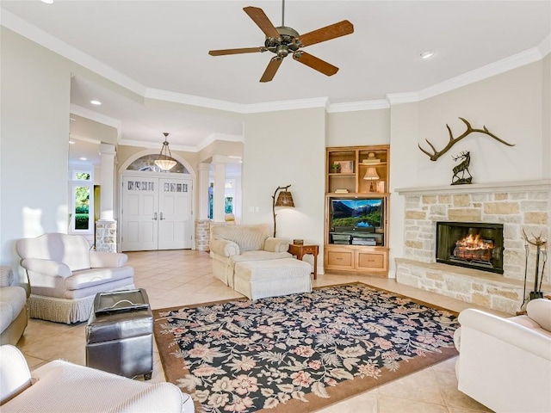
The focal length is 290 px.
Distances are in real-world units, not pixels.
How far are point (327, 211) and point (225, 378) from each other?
373cm

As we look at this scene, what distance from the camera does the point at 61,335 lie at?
2682 mm

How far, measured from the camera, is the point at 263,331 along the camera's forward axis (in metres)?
2.82

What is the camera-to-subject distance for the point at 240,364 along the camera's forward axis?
2225mm

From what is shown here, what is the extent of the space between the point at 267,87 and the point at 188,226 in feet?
17.0

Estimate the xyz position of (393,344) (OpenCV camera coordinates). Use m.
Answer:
(1.05, 1.24, 2.58)

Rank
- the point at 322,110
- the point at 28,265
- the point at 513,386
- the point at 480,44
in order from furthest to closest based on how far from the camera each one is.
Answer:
the point at 322,110
the point at 480,44
the point at 28,265
the point at 513,386

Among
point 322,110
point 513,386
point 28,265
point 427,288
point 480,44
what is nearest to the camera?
point 513,386

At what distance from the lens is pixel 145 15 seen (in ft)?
9.85

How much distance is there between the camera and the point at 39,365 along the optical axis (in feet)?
7.06

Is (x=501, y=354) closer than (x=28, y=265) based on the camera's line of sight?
Yes

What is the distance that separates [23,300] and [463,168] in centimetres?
536

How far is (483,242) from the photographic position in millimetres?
4059

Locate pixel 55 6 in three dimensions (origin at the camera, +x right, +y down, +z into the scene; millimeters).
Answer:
(-2221, -2021, 2910)

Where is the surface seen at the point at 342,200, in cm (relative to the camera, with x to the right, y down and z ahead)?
(126, -11, 543)

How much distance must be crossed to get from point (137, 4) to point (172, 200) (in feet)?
19.7

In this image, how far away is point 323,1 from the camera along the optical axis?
2.79 metres

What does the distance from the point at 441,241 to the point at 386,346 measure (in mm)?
2650

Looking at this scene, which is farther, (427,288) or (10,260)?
(427,288)

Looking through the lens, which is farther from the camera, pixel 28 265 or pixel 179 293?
pixel 179 293

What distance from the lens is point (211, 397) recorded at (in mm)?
1825

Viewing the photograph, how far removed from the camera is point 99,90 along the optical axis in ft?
14.2

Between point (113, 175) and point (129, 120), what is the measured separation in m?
1.38
